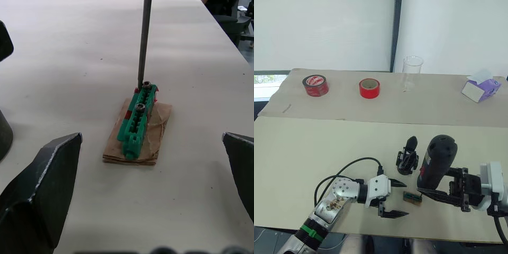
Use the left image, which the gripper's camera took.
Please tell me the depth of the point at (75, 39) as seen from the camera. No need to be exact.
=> Roughly 222 mm.
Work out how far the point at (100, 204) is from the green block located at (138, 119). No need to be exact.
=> Roughly 44 mm.
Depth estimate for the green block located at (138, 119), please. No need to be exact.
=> Roughly 106 mm.
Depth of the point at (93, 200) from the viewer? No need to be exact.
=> Roughly 95 mm.
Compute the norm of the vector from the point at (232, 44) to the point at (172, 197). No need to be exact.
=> Roughly 182 mm.
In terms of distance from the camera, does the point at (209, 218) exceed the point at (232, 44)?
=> No.
